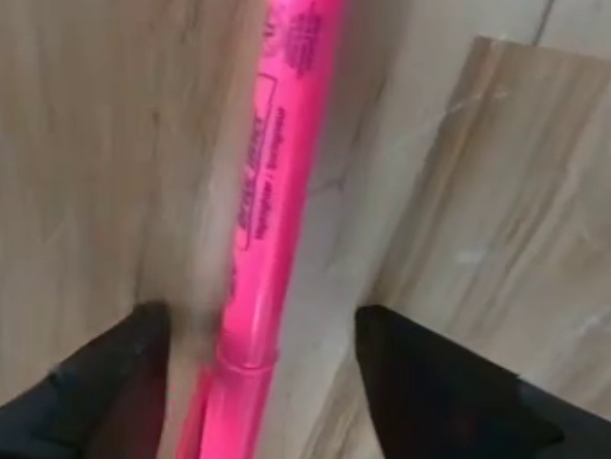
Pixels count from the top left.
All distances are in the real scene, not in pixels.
point <223, 119>–point <448, 49> distance:
1.3 in
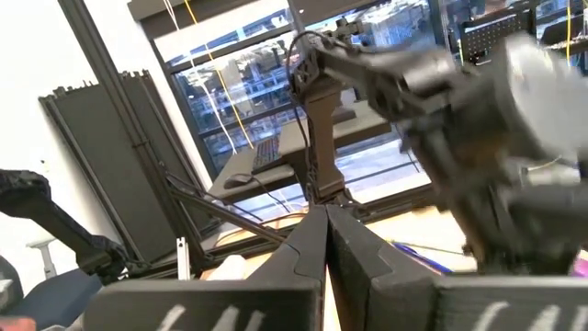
point <425, 68>–point <28, 121> distance:
119.8 in
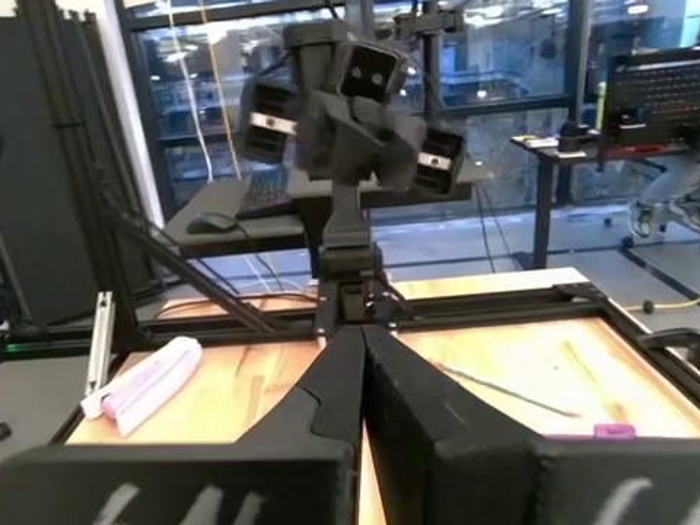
point <516, 150>–point <632, 492> distance:
153.0 in
